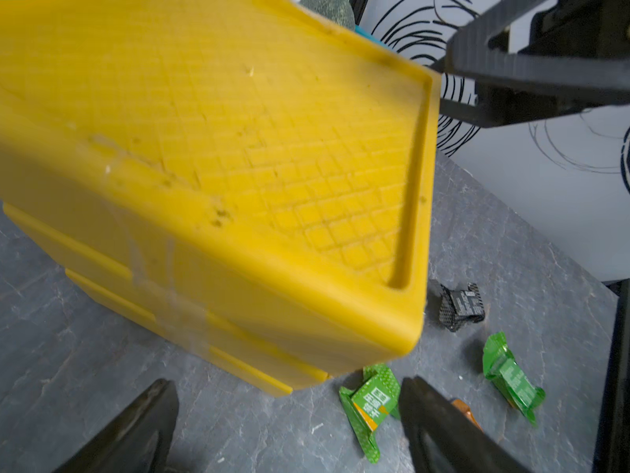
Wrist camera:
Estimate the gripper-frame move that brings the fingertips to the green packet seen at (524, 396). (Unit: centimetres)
27.7 right; 20.3 down; 13.4 forward

